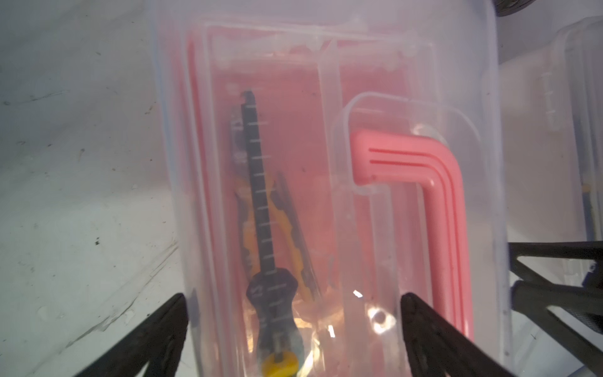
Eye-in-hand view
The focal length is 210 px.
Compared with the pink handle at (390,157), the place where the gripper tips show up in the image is lower.
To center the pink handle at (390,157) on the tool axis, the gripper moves 0.040 m right and 0.057 m up.
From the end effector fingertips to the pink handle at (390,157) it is 0.074 m.
